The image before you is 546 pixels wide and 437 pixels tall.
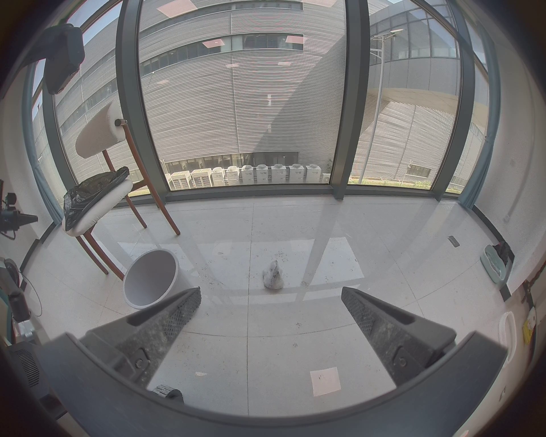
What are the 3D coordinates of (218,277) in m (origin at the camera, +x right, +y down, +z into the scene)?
(-0.255, 0.269, 0.636)

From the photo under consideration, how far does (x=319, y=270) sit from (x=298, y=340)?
326 millimetres

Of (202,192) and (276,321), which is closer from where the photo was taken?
(276,321)

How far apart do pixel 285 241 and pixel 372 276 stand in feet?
1.590

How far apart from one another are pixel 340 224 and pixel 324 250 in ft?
0.842

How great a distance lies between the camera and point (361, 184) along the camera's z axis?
3.900ft

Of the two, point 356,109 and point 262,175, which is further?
point 262,175

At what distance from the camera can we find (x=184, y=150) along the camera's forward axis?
3.091ft

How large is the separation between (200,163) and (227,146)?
25.9cm

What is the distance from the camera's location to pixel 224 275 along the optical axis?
2.114ft

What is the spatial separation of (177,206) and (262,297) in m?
0.993

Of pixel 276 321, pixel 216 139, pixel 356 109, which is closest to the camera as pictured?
pixel 276 321

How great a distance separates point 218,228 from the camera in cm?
88.5

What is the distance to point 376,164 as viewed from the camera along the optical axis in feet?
3.516

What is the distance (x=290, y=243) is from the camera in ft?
2.605

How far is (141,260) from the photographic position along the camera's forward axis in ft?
1.394

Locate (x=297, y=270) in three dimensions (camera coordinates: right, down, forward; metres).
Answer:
(0.114, 0.238, 0.667)

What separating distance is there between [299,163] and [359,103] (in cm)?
58.7

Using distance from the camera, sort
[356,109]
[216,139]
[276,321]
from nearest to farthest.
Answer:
[276,321] < [356,109] < [216,139]

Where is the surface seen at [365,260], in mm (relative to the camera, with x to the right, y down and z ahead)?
(492, 215, 682)

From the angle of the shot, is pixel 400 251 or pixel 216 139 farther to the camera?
pixel 216 139

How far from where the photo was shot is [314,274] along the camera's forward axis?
645 millimetres

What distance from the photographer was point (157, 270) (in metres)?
0.476
